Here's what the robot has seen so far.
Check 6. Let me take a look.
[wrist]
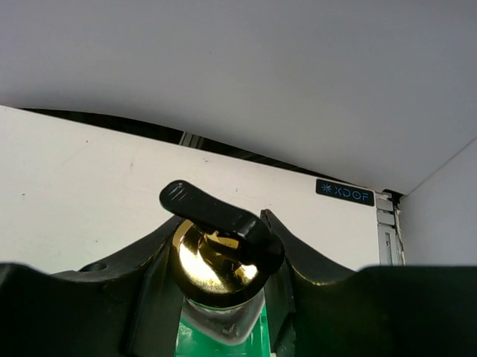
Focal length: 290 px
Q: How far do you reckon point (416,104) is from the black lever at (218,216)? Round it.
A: 42 cm
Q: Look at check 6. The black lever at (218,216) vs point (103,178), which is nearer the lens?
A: the black lever at (218,216)
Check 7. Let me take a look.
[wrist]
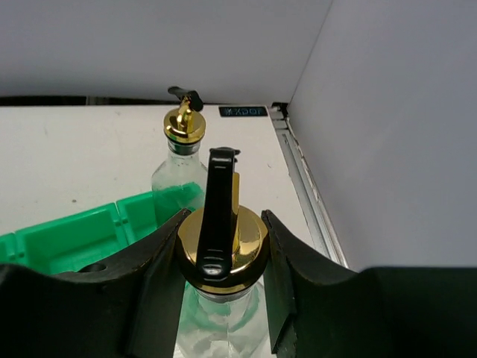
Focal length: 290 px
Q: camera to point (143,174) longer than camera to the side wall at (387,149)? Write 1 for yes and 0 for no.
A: 1
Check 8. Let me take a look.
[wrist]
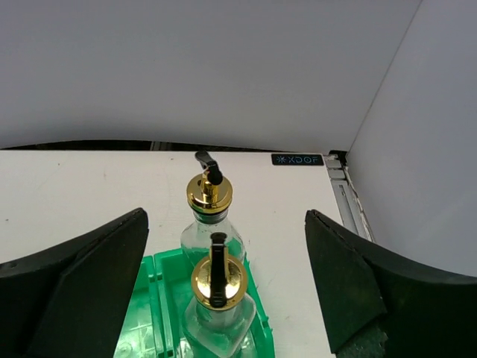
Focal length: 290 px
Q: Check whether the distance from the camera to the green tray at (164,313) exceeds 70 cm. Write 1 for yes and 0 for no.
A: 0
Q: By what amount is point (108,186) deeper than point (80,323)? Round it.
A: 47 cm
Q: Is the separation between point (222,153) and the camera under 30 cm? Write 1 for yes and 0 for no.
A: 0
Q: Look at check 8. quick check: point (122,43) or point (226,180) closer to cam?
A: point (226,180)
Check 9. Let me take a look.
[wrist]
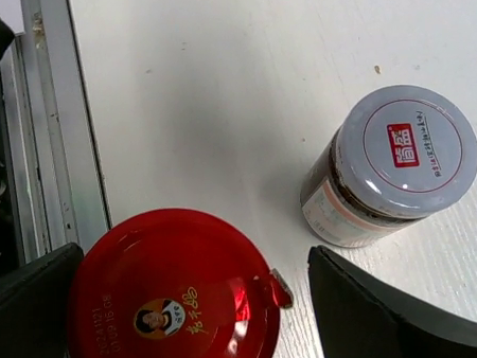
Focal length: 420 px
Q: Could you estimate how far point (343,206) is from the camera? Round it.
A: 21 cm
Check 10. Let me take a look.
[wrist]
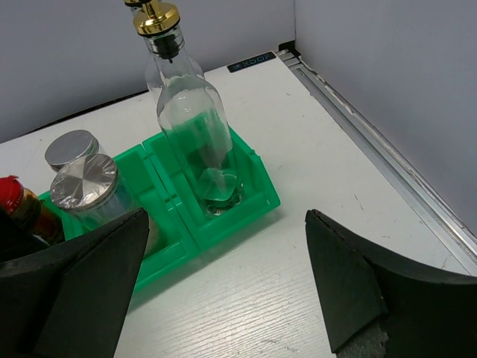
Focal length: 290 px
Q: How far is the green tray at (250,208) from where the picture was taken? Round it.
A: 37 cm
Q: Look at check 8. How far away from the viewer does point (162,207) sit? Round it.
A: 53 cm
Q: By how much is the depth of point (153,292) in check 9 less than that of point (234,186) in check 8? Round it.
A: 45 cm
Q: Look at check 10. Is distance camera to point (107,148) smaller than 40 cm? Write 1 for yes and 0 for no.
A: 0
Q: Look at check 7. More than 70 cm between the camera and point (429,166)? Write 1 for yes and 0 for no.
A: 0
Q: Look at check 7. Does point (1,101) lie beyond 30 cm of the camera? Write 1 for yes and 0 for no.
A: 1
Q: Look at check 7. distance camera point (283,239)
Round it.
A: 10 cm
